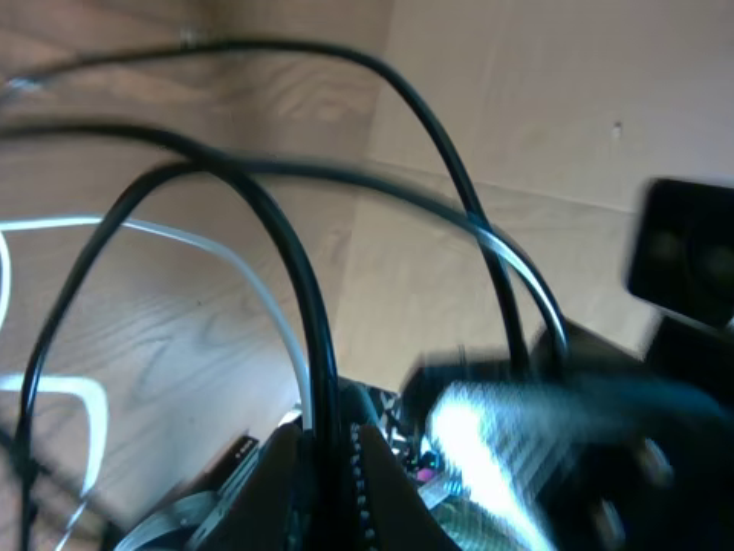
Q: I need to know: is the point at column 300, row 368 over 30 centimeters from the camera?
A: Yes
